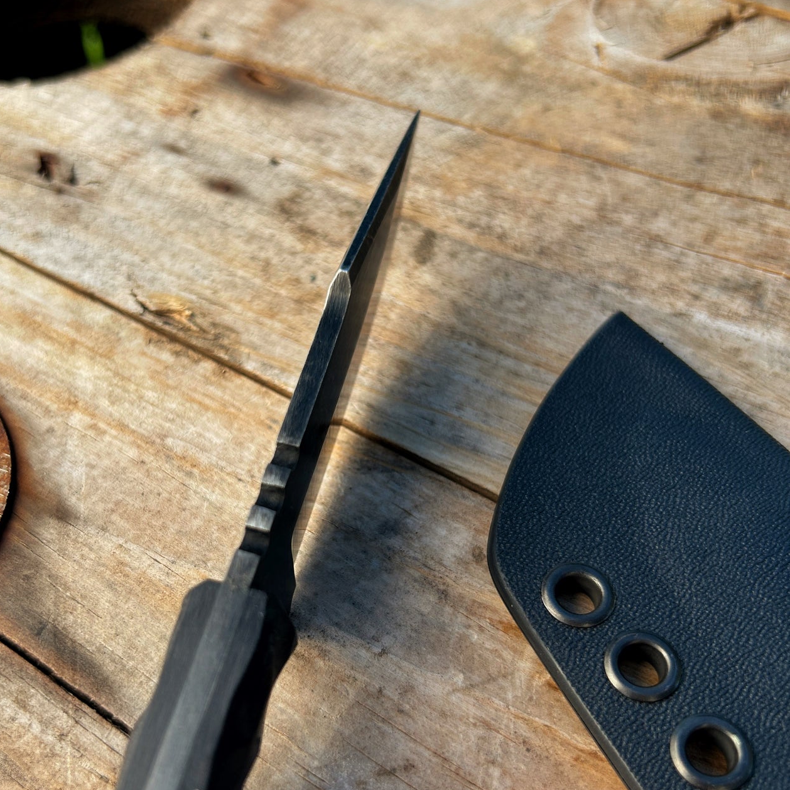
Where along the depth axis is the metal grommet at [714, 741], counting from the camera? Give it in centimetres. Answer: Roughly 13.6 cm.
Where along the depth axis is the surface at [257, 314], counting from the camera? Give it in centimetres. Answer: Roughly 17.4 cm.
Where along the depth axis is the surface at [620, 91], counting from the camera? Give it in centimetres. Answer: Roughly 20.1 cm.
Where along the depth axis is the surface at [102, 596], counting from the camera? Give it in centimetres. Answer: Roughly 15.0 cm.
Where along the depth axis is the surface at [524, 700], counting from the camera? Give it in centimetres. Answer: Roughly 14.2 cm.
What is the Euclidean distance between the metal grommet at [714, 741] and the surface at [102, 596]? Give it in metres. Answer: Roughly 0.077 m.
